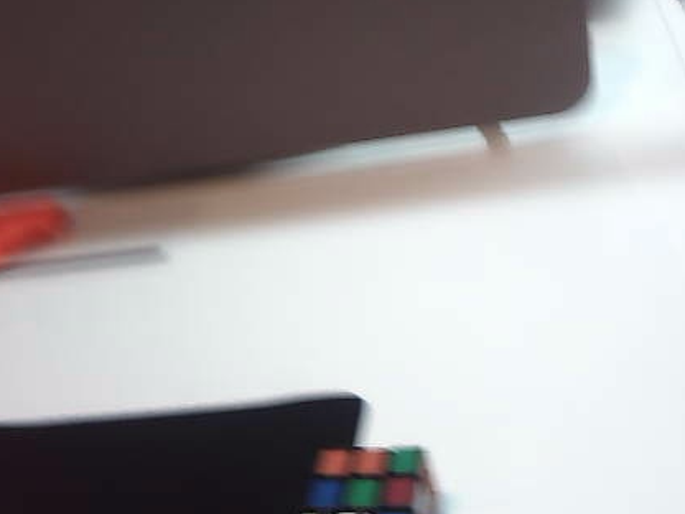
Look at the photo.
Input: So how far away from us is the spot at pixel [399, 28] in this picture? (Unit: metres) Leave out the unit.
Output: 0.681
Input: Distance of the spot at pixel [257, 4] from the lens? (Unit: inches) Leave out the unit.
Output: 27.2
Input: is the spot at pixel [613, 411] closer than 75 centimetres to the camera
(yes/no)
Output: yes
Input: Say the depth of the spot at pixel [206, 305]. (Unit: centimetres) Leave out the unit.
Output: 65.6
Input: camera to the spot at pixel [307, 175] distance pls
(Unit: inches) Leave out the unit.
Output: 31.7
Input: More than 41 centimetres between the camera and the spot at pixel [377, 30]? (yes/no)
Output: yes
